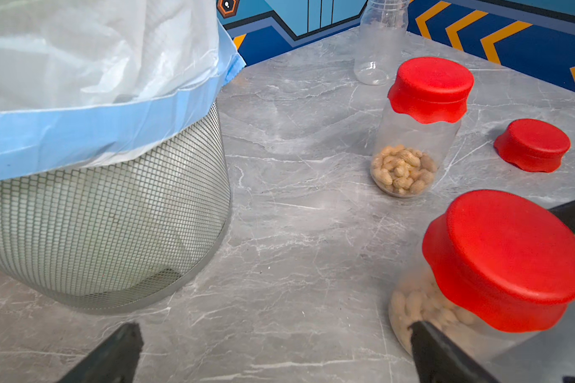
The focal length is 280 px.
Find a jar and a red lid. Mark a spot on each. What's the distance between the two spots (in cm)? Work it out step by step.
Jar: pixel (428, 95), depth ≈ 25.0 cm
Red lid: pixel (506, 258), depth ≈ 14.5 cm
Gap across the image ≈ 10.8 cm
Depth gap = 25.0 - 14.5 = 10.5 cm
Distance = √(gap across the image² + depth gap²) = √(10.8² + 10.5²) = 15.1 cm
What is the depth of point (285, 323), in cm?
25.0
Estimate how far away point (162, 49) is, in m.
0.141
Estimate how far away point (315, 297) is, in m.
0.263
